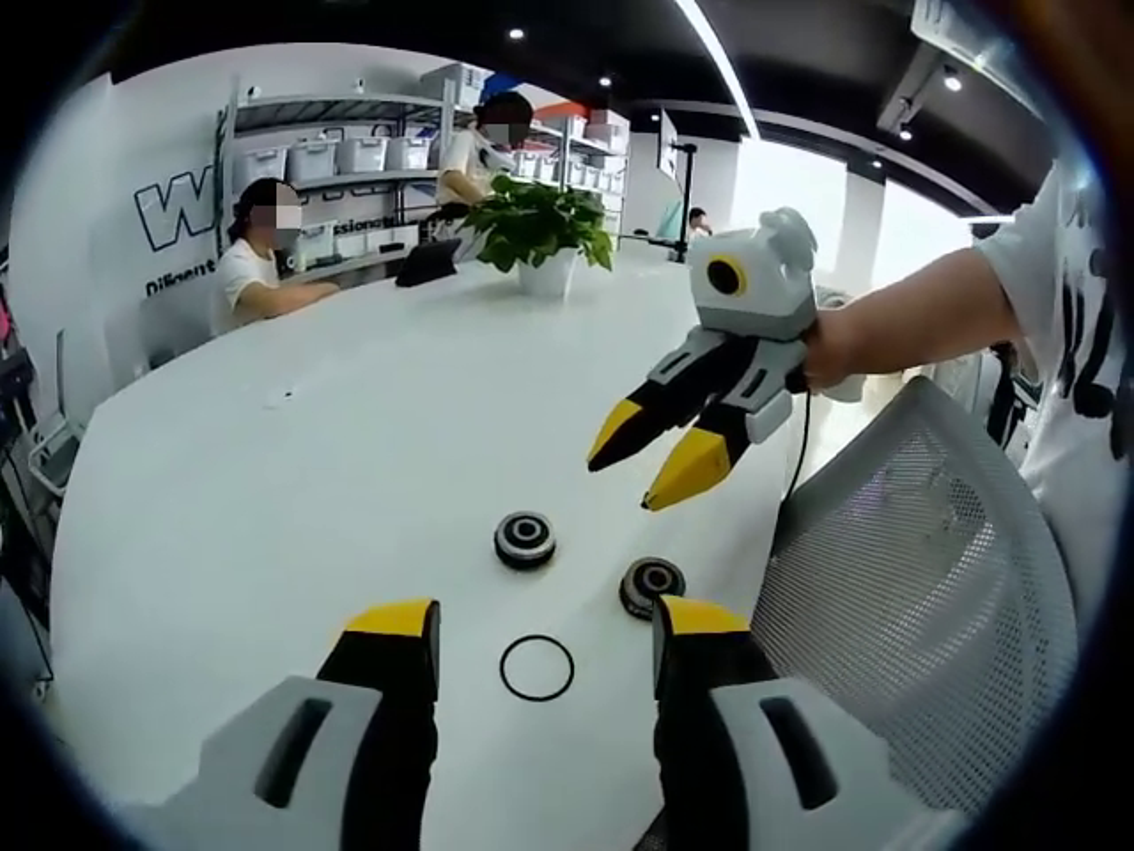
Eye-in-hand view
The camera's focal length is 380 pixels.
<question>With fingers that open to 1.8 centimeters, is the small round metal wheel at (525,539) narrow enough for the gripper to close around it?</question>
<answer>No.</answer>
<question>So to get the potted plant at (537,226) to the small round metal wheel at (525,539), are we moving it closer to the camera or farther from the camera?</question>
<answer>Closer.</answer>
